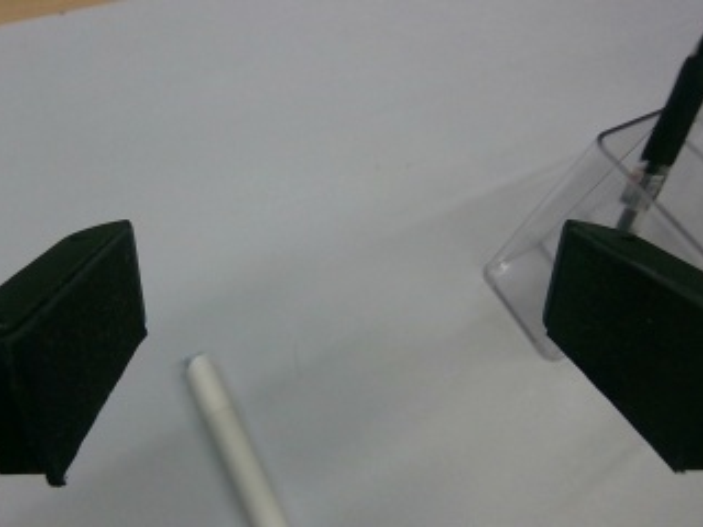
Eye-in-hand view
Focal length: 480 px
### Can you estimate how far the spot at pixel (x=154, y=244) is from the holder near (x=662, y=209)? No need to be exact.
approx. 22 cm

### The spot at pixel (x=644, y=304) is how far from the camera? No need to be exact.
approx. 8 cm

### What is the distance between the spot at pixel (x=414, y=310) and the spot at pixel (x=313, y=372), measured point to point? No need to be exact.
approx. 6 cm

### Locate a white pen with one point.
(x=236, y=446)

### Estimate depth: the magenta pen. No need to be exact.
no magenta pen visible

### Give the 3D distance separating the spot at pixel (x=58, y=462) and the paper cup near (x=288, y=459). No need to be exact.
not found

